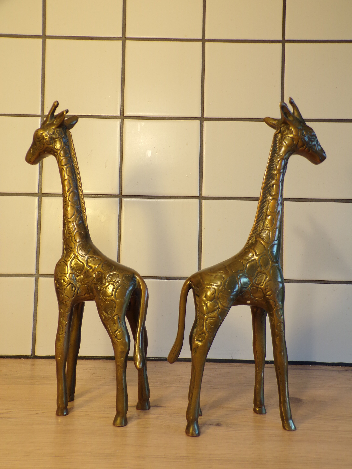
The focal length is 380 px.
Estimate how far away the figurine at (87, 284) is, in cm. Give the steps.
Edges: (77, 116), (116, 426)
Real span ≈ 28.2 cm
Apparent span = √((116 − 77)² + (426 − 116)²) = 312 px
Distance = focal length × real span / apparent span = 380 × 28.2 / 312 = 34.3 cm
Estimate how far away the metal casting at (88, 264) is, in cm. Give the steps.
Edges: (77, 116), (115, 424)
Real span ≈ 28.0 cm
Apparent span = √((115 − 77)² + (424 − 116)²) = 310 px
Distance = focal length × real span / apparent span = 380 × 28.0 / 310 = 34.3 cm
